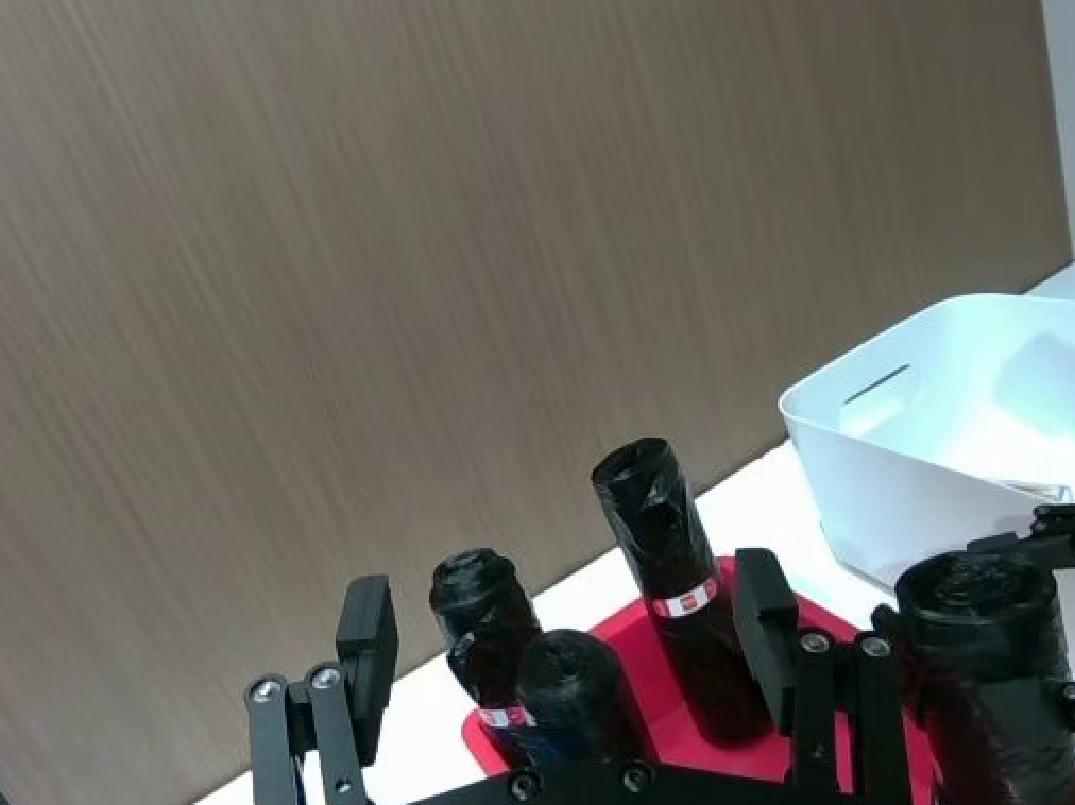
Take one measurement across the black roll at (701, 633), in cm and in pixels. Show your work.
Physical span ≈ 16.3 cm
Endpoints: (624, 446), (746, 740)
Span in pixels = √((746 − 624)² + (740 − 446)²) = 318 px
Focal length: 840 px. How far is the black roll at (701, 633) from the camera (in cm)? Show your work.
Distance = focal length × physical span ÷ span in pixels = 840 × 16.3 ÷ 318 = 43.1 cm
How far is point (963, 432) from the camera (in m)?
0.602
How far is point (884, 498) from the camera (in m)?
0.465
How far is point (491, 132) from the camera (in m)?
0.561
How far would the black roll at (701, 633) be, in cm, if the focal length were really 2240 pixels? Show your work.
Distance = focal length × physical span ÷ span in pixels = 2240 × 16.3 ÷ 318 = 114.8 cm
